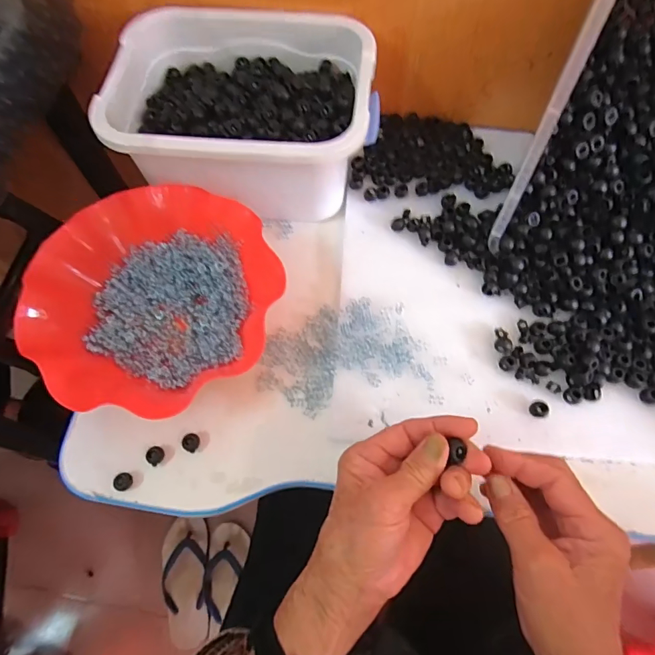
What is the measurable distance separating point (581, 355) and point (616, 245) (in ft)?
0.37

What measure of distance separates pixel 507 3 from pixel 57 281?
50.4cm

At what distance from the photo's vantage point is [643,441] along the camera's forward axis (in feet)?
1.30

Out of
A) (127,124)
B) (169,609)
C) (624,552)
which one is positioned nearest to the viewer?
(624,552)

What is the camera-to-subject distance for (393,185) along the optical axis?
500 mm

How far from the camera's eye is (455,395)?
1.329ft

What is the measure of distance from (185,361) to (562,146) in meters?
0.40

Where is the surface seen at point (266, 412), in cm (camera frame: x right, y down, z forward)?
(-5.6, 7.9, 41.2)

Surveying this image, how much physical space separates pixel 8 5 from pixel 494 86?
0.50 m

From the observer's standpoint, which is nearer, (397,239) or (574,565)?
(574,565)

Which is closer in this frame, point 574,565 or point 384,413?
point 574,565

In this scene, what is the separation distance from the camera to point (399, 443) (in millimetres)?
303

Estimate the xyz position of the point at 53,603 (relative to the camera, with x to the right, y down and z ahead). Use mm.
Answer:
(-612, 615, 979)

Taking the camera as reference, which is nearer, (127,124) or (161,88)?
(127,124)

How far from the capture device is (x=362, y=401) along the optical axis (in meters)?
0.41

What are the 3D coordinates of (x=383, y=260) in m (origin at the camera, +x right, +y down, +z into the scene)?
(0.057, -0.068, 0.466)

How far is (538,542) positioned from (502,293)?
0.25 metres

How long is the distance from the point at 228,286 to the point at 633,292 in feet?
1.26

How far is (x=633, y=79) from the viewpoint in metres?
0.41

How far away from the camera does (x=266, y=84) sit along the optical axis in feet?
1.45

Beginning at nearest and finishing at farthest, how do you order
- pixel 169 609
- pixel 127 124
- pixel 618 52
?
pixel 618 52
pixel 127 124
pixel 169 609

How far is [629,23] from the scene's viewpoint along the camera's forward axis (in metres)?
0.40

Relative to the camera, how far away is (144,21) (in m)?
0.46
